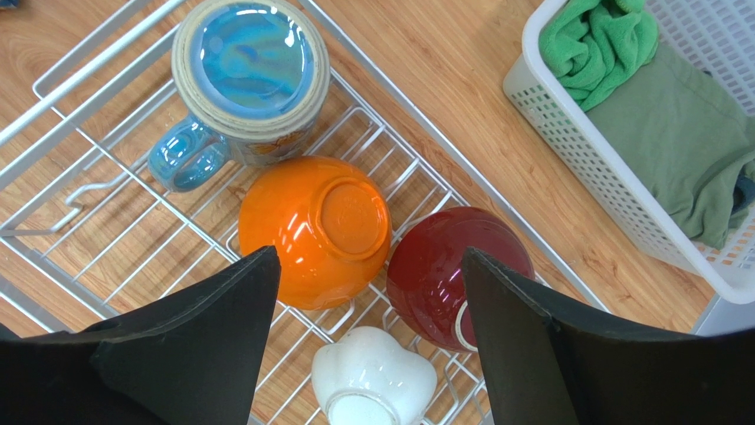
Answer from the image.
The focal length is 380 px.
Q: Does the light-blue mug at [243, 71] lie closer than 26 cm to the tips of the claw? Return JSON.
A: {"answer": true}
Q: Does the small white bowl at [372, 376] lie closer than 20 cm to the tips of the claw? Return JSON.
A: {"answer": true}
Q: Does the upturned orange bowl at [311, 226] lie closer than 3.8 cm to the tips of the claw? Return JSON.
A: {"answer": false}
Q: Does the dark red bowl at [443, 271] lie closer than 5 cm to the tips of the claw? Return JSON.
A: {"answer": false}
